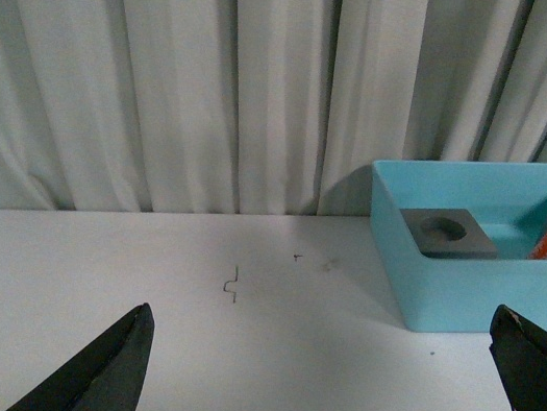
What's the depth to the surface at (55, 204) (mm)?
Roughly 653 millimetres from the viewpoint.
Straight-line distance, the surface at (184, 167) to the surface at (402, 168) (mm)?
Just about 310 millimetres.
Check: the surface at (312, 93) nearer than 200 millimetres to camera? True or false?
False.
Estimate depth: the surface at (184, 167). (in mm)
Its depth is about 604 millimetres.
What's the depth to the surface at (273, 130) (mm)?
Depth: 567 millimetres.
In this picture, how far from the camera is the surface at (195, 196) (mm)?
Maybe 634 millimetres.
